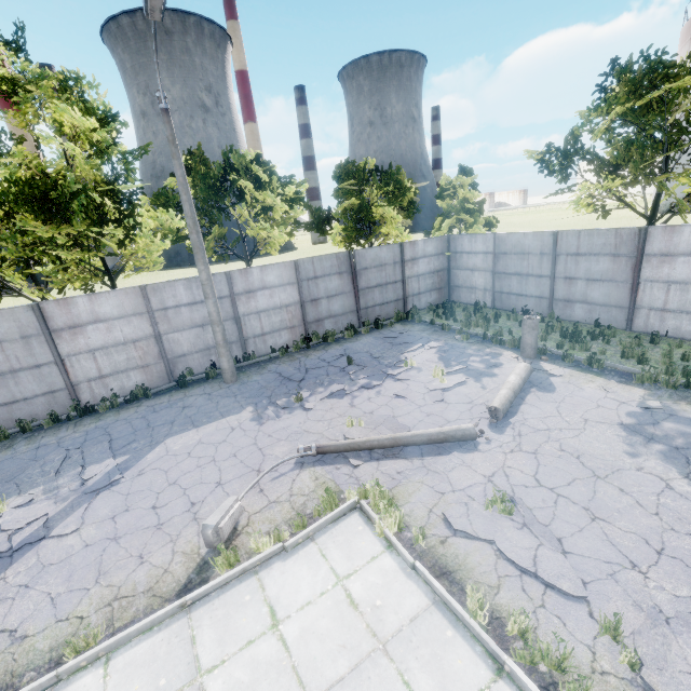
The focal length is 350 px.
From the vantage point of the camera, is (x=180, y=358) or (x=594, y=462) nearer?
(x=594, y=462)

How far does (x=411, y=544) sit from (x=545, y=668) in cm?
210

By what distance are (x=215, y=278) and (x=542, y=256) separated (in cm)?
1353

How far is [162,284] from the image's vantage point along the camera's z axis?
12148 mm

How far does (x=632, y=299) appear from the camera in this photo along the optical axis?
12.5 meters

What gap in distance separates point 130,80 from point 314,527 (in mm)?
91227

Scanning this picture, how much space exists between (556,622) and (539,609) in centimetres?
21

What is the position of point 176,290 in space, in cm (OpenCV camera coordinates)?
(-608, -196, 1244)

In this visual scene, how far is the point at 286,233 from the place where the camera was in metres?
21.1

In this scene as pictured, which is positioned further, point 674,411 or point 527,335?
point 527,335

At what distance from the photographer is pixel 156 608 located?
506 centimetres

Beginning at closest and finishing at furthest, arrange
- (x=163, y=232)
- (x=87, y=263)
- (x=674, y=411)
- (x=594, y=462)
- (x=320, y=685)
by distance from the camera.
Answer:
(x=320, y=685) → (x=594, y=462) → (x=674, y=411) → (x=87, y=263) → (x=163, y=232)

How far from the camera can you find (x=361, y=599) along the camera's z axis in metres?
4.85

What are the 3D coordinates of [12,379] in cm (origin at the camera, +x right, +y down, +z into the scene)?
(-1021, 104, 1059)

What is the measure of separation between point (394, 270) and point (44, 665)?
16.5 metres

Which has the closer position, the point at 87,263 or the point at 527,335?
the point at 527,335

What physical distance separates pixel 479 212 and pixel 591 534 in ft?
57.5

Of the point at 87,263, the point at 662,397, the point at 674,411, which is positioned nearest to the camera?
the point at 674,411

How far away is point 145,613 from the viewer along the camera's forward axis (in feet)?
16.4

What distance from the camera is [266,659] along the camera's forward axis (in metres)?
4.30

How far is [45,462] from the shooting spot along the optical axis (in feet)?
29.1

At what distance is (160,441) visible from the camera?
9352 mm

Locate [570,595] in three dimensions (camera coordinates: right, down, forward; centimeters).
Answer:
(298, 330, 457)
